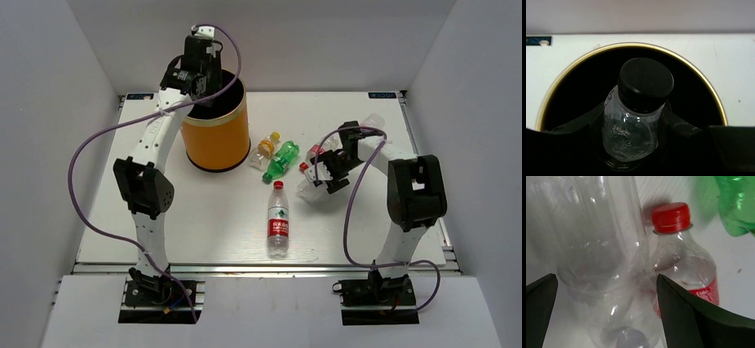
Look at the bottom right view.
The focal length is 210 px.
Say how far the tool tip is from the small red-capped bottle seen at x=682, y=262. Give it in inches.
~2.6 inches.
